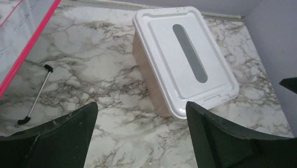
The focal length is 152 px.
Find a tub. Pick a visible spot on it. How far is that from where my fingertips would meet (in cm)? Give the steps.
Where the fingertips would meet: at (142, 105), depth ≈ 14.9 cm
Tub: at (147, 80), depth ≈ 45.5 cm
Forward = object depth - fingertip depth = 45.5 - 14.9 = 30.6 cm
Right of the fingertips ≈ -0.1 cm
Down from the fingertips ≈ -3.4 cm
Total distance = √(forward² + right² + down²) = √(30.6² + (-0.1)² + (-3.4)²) = 30.8 cm
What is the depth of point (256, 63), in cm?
69.4
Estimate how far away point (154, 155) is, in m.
0.42
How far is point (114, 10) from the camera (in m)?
0.55
